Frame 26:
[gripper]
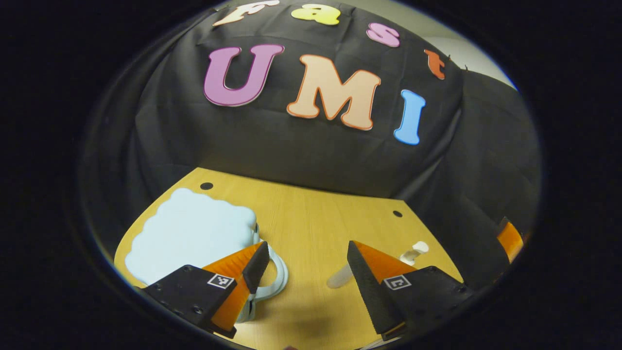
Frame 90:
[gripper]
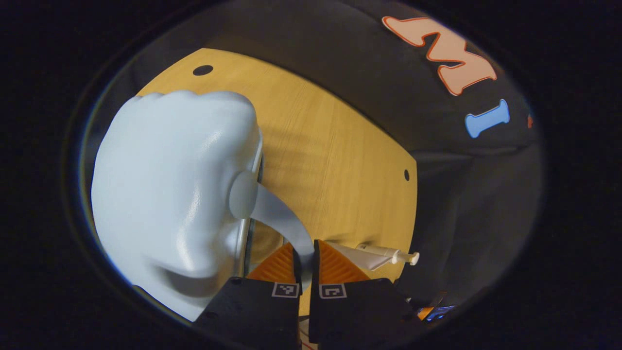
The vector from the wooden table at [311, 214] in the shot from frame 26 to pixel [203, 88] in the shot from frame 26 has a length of 70 centimetres.
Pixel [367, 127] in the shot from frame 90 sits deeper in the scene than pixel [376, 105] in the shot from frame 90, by 6 centimetres.
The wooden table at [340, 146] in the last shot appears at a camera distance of 40 centimetres.
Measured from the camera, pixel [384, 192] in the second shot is 48 centimetres away.
